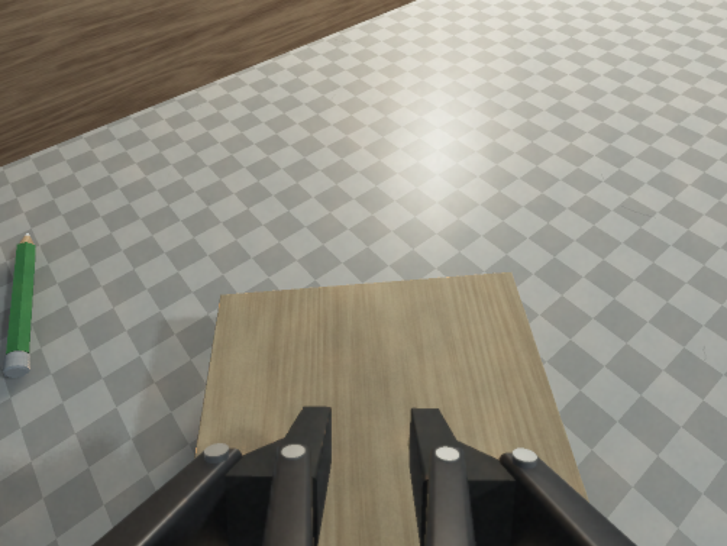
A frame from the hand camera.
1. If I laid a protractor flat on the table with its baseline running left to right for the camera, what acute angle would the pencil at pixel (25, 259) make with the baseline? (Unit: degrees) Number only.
68
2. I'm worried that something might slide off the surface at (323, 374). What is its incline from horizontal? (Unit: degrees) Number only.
0
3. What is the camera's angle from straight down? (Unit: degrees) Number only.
38
